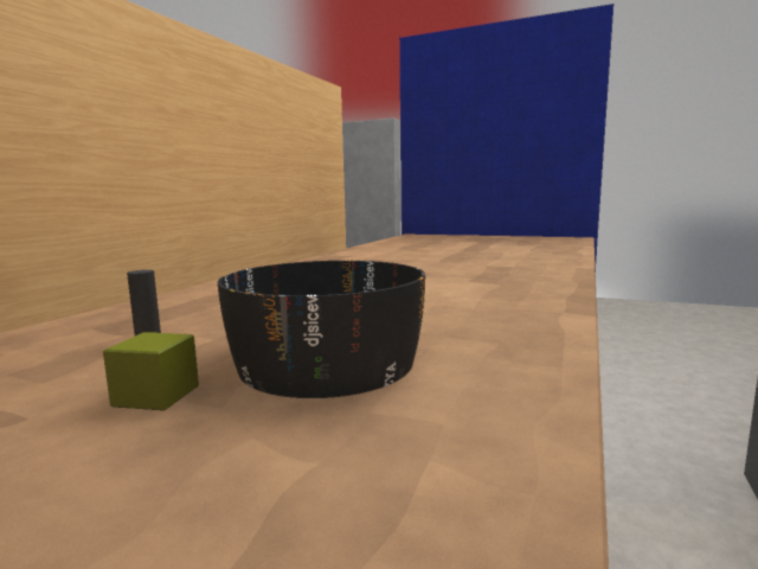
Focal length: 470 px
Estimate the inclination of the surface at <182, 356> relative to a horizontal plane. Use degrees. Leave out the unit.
90

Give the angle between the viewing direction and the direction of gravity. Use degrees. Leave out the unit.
79

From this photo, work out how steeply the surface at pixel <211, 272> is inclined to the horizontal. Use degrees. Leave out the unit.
90

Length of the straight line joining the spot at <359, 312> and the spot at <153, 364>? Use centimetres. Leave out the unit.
13.3

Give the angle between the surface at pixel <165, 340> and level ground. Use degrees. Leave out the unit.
1

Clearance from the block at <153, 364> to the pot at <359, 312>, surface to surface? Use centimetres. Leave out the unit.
2.1

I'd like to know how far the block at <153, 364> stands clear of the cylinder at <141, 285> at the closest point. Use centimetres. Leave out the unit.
9.8

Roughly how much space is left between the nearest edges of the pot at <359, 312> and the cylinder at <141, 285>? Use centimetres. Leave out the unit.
9.2

